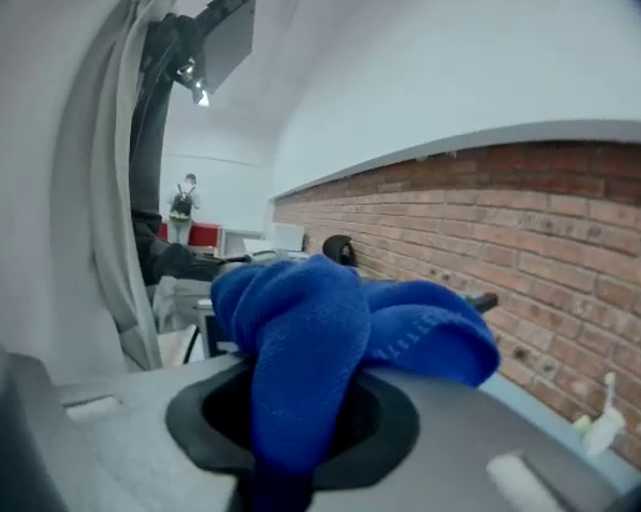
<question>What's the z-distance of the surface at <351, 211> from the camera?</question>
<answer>From the viewpoint of this photo, the surface at <351, 211> is 127.8 cm away.</answer>
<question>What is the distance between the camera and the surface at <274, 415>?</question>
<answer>The surface at <274, 415> appears at a camera distance of 6.7 cm.</answer>
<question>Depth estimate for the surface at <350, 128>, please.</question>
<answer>Judging by eye, the surface at <350, 128> is 104.5 cm from the camera.</answer>
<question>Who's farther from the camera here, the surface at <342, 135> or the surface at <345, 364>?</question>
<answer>Of the pair the surface at <342, 135> and the surface at <345, 364>, the one farther out is the surface at <342, 135>.</answer>
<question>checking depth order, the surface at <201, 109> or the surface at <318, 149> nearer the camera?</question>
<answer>The nearer to the camera, of the surface at <201, 109> and the surface at <318, 149>, is the surface at <318, 149>.</answer>
